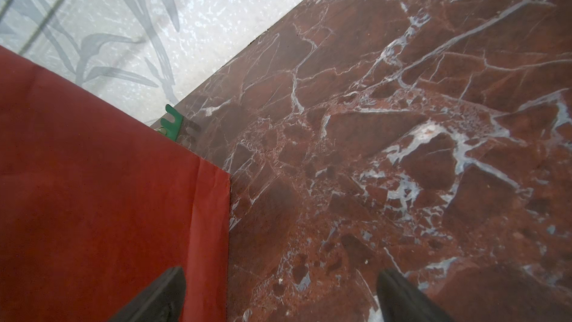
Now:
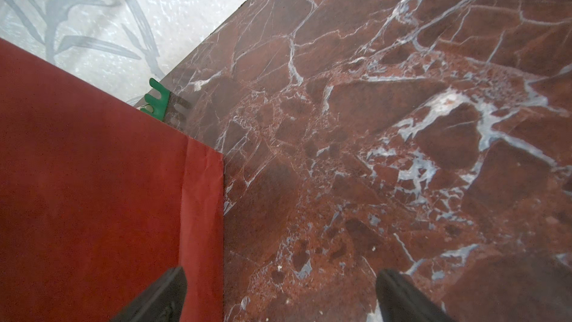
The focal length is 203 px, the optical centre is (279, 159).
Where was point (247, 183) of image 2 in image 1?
[251, 201]
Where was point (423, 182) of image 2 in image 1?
[409, 201]
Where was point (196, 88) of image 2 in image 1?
[207, 113]
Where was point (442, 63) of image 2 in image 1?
[423, 99]
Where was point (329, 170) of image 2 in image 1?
[326, 190]
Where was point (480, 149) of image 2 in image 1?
[456, 173]
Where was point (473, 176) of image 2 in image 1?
[451, 197]
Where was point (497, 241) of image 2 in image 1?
[473, 254]
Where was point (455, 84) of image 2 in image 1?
[434, 117]
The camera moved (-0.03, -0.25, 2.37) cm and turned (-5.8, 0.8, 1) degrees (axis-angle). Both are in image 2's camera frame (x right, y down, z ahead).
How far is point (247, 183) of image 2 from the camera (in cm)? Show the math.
Match in image 1: (251, 201)
Lens distortion: small
With the camera's turn undone = (251, 201) rotated by (5.8, -0.8, -1) degrees = (249, 180)
Disparity in y = 180 − 183 = -3 px, too small to triangulate
Depth ≈ 23.8 cm
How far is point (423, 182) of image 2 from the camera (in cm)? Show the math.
Match in image 1: (409, 201)
Lens distortion: small
With the camera's turn undone = (409, 201) rotated by (5.8, -0.8, -1) degrees = (404, 177)
Disparity in x = 404 − 423 = -19 px
Pixels from centre = 404 − 279 = 125 px
Depth = (focal length × move right − pixels from centre × move ahead) / disparity = (203 × (-0.03) − 125 × 2.37) / (-19) = (-6.09 − 296.25) / (-19) = -302.34 / (-19) = 15.9 cm
